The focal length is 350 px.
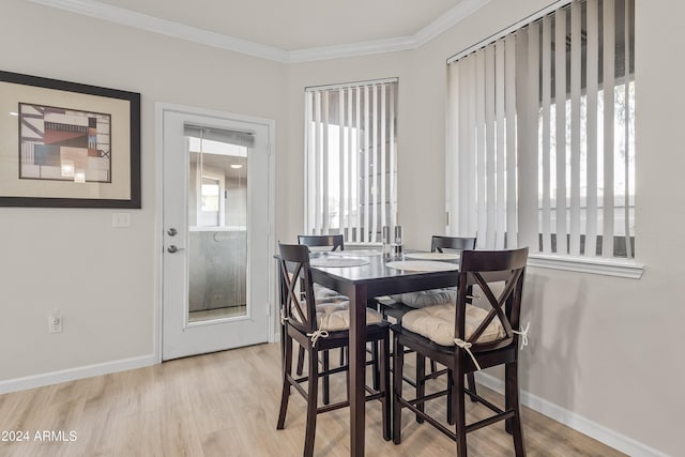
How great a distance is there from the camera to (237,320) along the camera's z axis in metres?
3.09

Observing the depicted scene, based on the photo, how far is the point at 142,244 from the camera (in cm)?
273

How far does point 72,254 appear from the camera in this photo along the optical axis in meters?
2.49

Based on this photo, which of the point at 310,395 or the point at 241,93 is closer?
the point at 310,395

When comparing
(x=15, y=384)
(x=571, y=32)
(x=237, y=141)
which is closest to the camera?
(x=571, y=32)

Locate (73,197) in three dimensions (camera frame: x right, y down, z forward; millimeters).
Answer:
(-1876, -216, 2471)

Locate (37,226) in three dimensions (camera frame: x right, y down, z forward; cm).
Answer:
(-205, -1, 239)

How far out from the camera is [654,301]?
1.58m

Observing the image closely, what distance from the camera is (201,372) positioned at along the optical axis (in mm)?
2592

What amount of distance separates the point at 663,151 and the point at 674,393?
1.05 meters

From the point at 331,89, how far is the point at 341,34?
0.47 meters

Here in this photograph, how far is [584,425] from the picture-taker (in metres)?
1.84

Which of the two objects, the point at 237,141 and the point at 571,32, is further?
the point at 237,141

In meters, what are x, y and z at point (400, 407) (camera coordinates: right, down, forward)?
(0.29, 0.88, 1.74)

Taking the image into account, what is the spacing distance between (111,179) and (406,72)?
2.52 metres

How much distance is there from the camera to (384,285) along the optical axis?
61.0 inches

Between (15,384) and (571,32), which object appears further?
(15,384)

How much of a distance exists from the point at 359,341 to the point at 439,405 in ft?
3.28

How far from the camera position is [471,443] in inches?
69.2

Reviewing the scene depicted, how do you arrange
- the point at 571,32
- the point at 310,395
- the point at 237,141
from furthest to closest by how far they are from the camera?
the point at 237,141 → the point at 571,32 → the point at 310,395

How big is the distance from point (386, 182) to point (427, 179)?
404mm

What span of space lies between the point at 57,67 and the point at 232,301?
2.10 m

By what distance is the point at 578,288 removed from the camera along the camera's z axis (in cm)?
188
